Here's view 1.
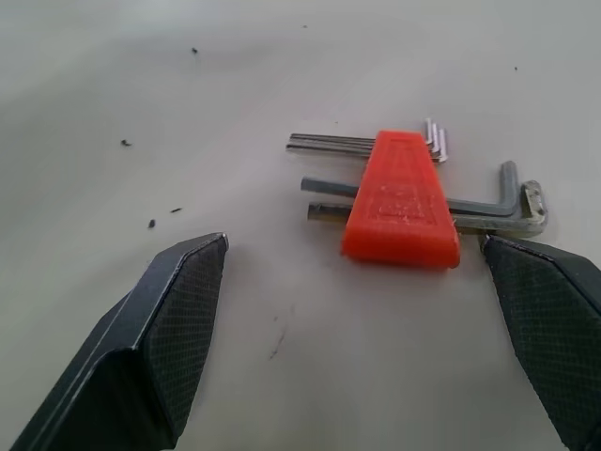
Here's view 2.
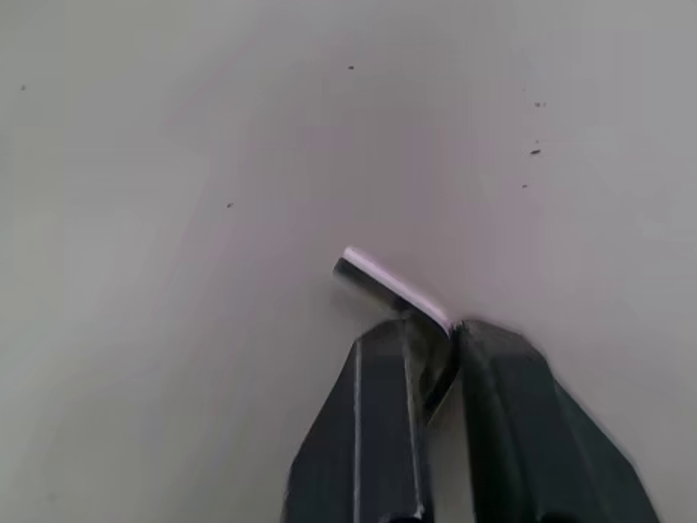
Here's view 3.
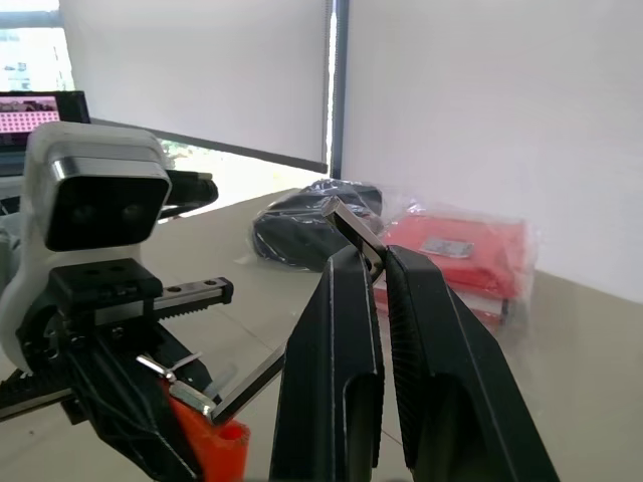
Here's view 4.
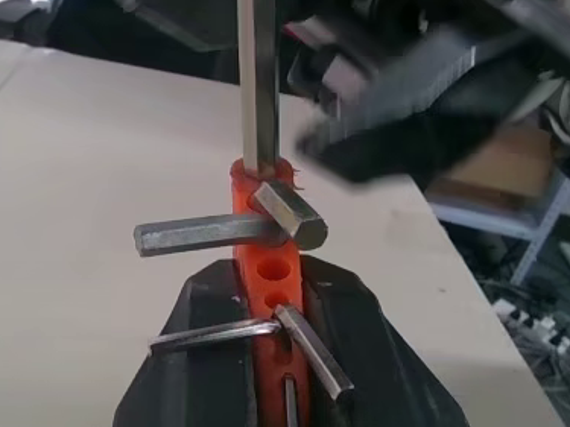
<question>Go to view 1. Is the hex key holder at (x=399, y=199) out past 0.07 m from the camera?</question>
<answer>Yes</answer>
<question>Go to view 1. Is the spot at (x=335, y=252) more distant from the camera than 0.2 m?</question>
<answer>No</answer>
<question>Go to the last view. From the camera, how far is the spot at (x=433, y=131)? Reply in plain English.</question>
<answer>It's about 0.116 m away.</answer>
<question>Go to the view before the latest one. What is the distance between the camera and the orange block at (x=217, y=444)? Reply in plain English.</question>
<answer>About 0.104 m.</answer>
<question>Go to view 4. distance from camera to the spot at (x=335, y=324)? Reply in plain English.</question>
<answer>That's 0.075 m.</answer>
